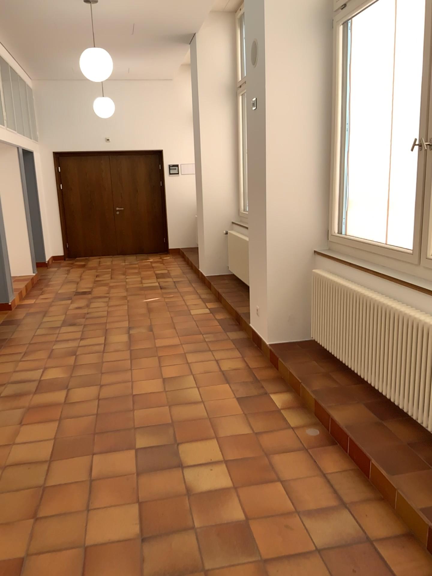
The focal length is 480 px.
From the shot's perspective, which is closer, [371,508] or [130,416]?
[371,508]

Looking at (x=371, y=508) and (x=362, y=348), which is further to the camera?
(x=362, y=348)

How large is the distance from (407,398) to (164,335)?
9.06ft

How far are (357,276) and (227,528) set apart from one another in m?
1.98

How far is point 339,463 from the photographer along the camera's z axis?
8.81 ft

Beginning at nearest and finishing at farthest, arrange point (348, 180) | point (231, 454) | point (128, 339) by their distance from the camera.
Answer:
point (231, 454) → point (348, 180) → point (128, 339)

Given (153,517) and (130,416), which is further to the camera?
(130,416)

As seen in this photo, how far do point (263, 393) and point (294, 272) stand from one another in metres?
1.18

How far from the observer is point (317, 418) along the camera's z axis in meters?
3.14

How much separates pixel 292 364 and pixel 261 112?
2.13m

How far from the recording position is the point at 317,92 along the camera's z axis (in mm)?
3932

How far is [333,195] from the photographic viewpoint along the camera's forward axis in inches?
162

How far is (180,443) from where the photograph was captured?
9.59 feet

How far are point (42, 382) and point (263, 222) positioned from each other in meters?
2.29

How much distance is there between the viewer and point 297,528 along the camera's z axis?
2195 mm

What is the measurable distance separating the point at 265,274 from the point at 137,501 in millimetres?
2378

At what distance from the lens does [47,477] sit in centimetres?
263

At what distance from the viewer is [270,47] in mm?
3848

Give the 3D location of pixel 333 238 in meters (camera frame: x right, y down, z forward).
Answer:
(1.00, -0.37, 4.07)

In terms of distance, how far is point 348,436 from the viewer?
2764mm

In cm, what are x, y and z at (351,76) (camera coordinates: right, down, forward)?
(112, -169, 396)

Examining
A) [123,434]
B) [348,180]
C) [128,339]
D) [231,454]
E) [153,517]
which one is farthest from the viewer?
[128,339]

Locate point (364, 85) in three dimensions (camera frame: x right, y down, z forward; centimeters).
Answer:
(124, -163, 398)
